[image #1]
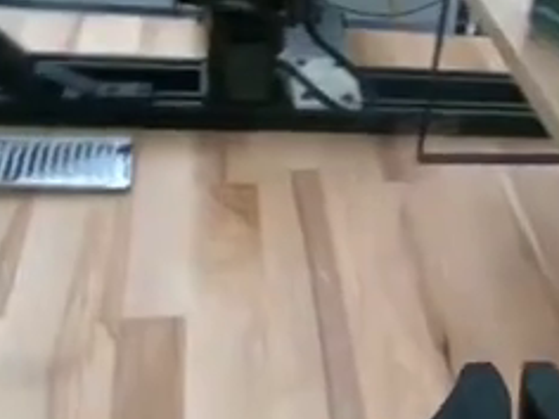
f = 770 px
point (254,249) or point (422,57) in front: Point (254,249)
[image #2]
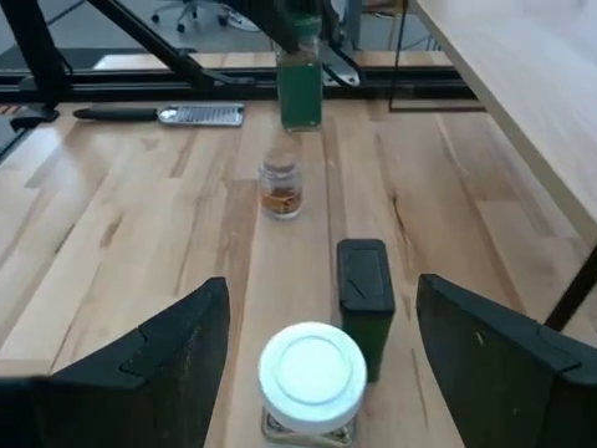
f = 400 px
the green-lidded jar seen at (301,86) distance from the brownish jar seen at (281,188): 106 mm
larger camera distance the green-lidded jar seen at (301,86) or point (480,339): The green-lidded jar seen at (301,86)
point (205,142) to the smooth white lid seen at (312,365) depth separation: 337 mm
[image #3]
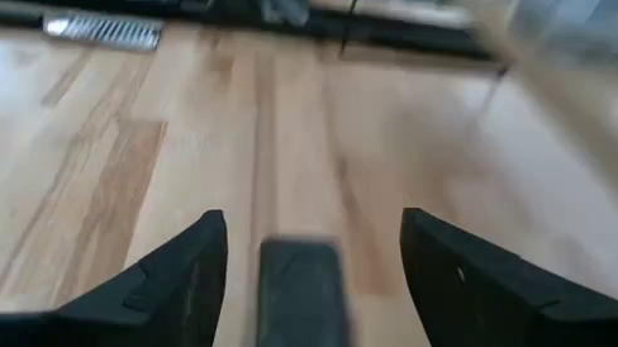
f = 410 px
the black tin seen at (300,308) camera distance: 137 mm
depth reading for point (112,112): 322 mm
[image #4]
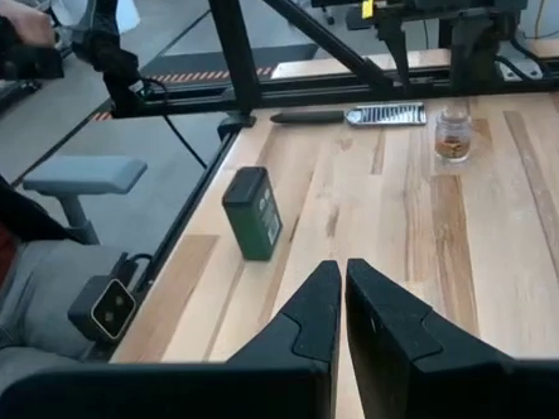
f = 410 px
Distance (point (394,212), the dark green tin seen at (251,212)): 162 mm
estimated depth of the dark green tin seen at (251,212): 387 mm
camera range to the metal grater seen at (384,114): 599 mm
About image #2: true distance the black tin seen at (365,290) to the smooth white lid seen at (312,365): 73 mm
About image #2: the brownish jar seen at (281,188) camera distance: 373 mm
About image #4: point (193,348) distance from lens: 370 mm
